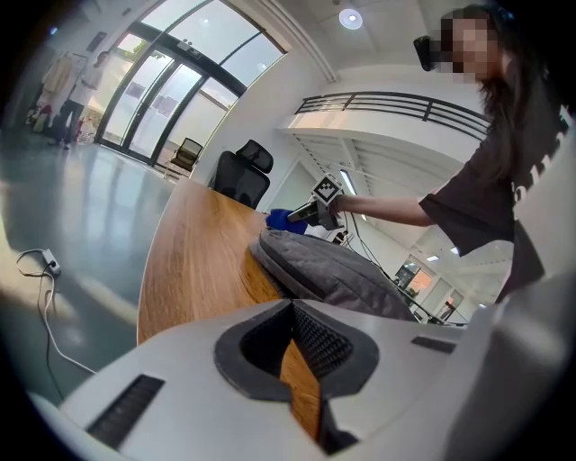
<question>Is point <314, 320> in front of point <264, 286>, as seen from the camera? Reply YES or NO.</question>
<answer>YES</answer>
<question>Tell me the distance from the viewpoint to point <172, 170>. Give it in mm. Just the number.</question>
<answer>2451</answer>
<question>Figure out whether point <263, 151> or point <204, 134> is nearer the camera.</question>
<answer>point <263, 151></answer>
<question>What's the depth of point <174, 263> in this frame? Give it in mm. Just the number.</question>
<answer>166</answer>
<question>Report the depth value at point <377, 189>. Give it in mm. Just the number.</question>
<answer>3180</answer>
